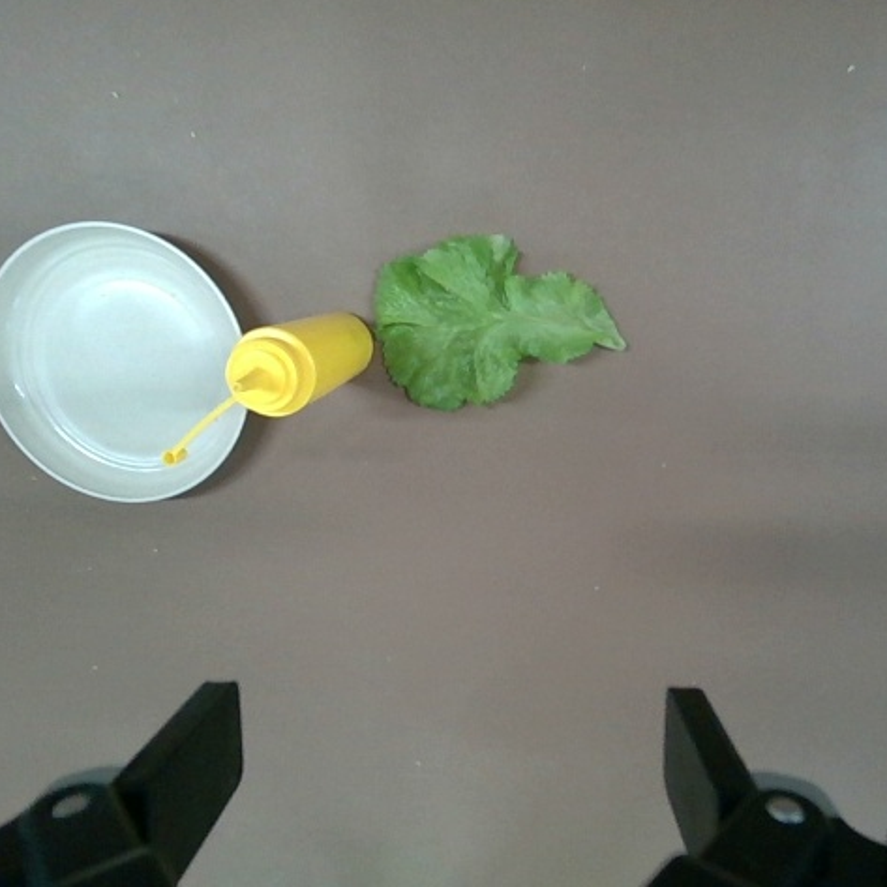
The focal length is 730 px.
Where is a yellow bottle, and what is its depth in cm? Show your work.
Position in the image: (300, 362)
Edges: (242, 336), (276, 417)
Span in the image = √((276 − 242)² + (417 − 336)²) = 88 px
Physical span ≈ 4.6 cm
Distance from the camera = focal length × physical span ÷ span in the image = 730 × 4.6 ÷ 88 = 38.2 cm
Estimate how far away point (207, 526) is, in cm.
55.7
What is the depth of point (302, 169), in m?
0.49
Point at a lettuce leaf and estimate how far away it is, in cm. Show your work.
Position in the image: (486, 325)
Edges: (382, 356), (573, 278)
Span in the image = √((573 − 382)² + (356 − 278)²) = 206 px
Physical span ≈ 14.2 cm
Distance from the camera = focal length × physical span ÷ span in the image = 730 × 14.2 ÷ 206 = 50.3 cm
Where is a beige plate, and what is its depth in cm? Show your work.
Position in the image: (100, 362)
Edges: (111, 224), (111, 499)
Span in the image = 499 − 224 = 275 px
Physical span ≈ 19.7 cm
Distance from the camera = focal length × physical span ÷ span in the image = 730 × 19.7 ÷ 275 = 52.3 cm
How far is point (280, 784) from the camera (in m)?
0.61
